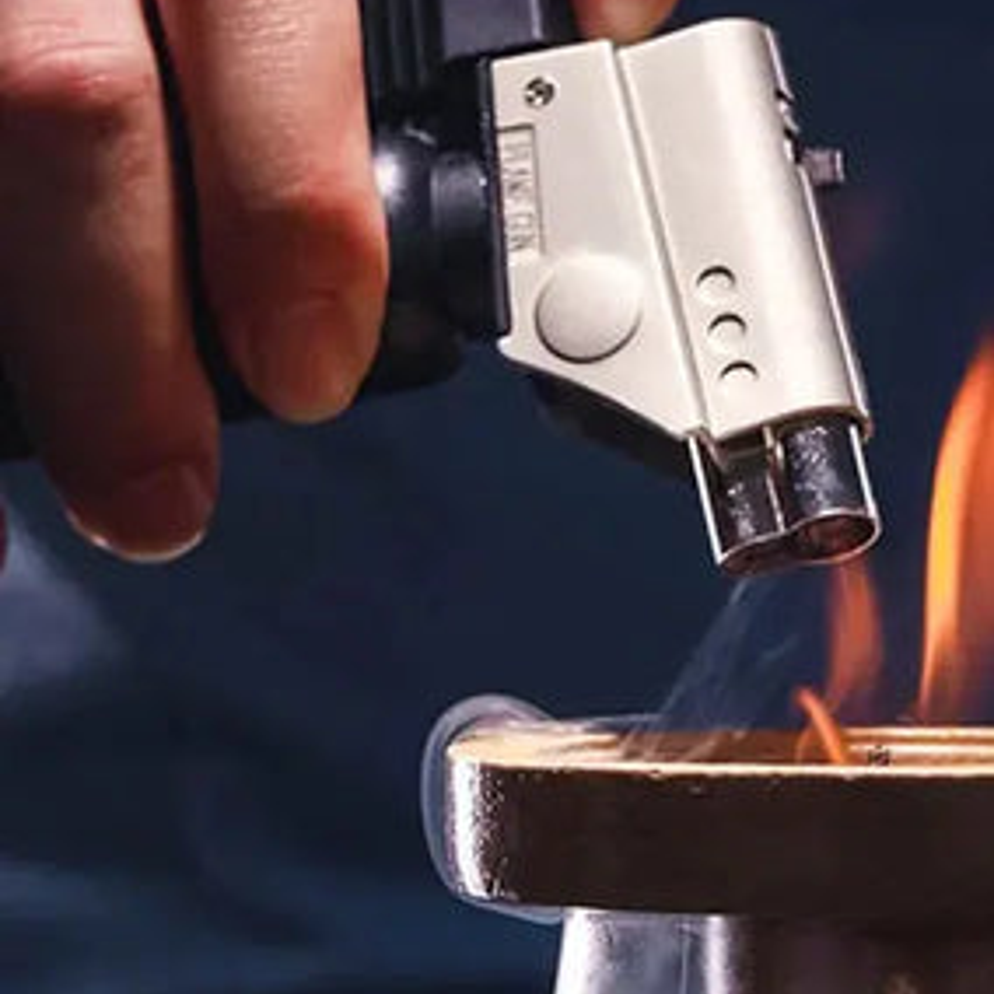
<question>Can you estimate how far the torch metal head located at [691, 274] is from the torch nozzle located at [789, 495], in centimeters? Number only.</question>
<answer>2.6</answer>
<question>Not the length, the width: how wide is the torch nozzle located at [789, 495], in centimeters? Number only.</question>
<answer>1.6</answer>
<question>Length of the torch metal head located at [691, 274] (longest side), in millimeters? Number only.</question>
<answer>56</answer>
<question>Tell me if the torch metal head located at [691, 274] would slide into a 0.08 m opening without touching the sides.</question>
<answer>yes</answer>
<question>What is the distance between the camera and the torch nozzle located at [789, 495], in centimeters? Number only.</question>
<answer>53.9</answer>
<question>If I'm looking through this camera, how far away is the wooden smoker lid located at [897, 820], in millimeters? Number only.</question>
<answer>501</answer>
